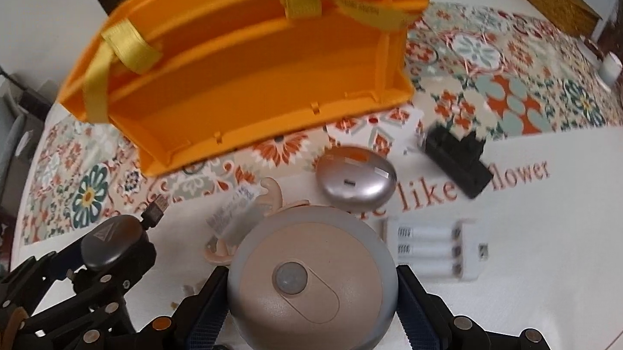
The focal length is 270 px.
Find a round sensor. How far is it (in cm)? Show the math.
Position in the image: (292, 278)
Edges: (274, 278), (307, 278)
Apparent size = 307 − 274 = 33 px
True size ≈ 1.2 cm
Distance from the camera = focal length × true size ÷ apparent size = 270 × 1.2 ÷ 33 = 9.8 cm
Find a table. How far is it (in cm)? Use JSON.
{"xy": [523, 313], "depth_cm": 15.6}
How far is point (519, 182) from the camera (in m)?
0.198
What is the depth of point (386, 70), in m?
0.191
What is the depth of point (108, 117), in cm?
15.5
